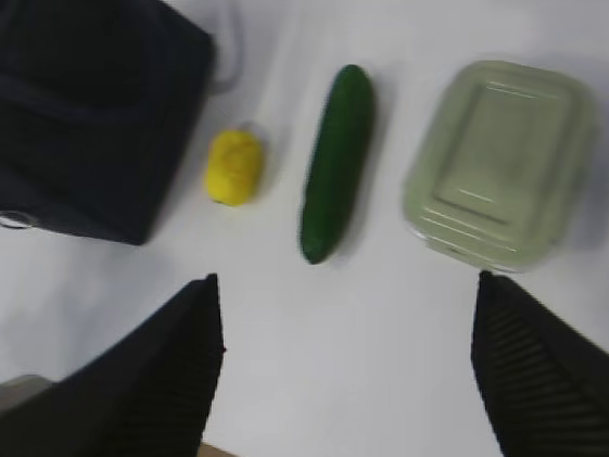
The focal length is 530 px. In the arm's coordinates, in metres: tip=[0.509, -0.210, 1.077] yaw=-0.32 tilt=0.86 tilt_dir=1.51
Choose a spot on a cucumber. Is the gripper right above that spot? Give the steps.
Cucumber: pixel (338, 160)
Where the gripper would land: (454, 384)
Gap right in the picture ≈ -0.072 m
Gap up in the picture ≈ 0.168 m
Picture right, in the arm's axes = (cos(yaw), sin(yaw)) = (cos(-0.32), sin(-0.32)) = (0.949, -0.315)
Picture up, in the arm's axes = (-sin(yaw), cos(yaw)) = (0.315, 0.949)
Move = gap right * picture right + gap up * picture up = -0.072 * (0.949, -0.315) + 0.168 * (0.315, 0.949) = (-0.015, 0.182) m
Target = tip + move = (0.509, -0.210) + (-0.015, 0.182) = (0.494, -0.028) m
Distance to move = sqrt((-0.015)^2 + 0.182^2) = 0.183 m
Lined up (within 0.02 m)? 0.183 >= 0.02, so no
